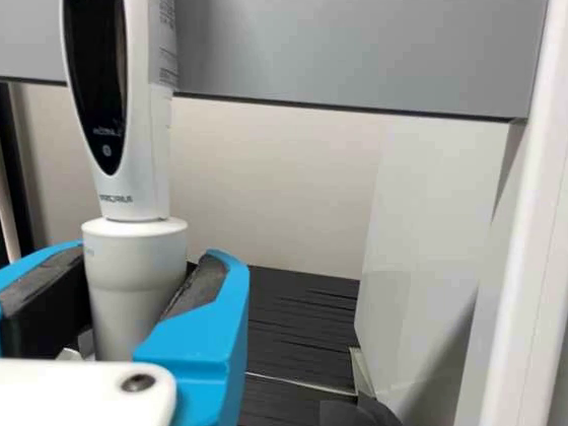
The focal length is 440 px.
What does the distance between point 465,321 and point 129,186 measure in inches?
8.68

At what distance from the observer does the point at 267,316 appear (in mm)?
626

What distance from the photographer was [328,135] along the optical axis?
0.86m

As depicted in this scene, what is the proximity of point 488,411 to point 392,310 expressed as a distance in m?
0.25

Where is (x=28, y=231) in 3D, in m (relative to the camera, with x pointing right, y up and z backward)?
(-0.645, -0.048, -1.127)

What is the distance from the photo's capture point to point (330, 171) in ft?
2.88

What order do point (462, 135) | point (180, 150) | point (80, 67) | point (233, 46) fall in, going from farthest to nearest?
point (180, 150), point (462, 135), point (233, 46), point (80, 67)

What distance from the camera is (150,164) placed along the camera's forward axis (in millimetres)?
113

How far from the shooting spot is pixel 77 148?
3.350ft

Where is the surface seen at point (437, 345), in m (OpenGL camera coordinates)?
(0.103, -0.089, -0.298)

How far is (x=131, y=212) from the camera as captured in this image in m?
0.11

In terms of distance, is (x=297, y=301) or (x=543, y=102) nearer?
(x=543, y=102)

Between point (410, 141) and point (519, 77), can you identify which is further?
point (410, 141)

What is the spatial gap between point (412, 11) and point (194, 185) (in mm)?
839

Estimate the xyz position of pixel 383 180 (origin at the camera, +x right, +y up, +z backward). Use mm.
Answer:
(108, 36, -479)

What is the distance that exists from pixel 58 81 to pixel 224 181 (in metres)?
0.75

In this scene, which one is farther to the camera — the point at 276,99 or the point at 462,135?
the point at 462,135

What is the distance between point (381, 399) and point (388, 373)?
0.03 m

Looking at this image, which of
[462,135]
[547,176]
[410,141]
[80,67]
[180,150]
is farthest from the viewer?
[180,150]

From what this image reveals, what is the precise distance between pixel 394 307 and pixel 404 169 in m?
0.13

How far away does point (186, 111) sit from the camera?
2.989 feet

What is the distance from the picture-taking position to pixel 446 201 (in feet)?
0.99

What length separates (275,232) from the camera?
36.87 inches
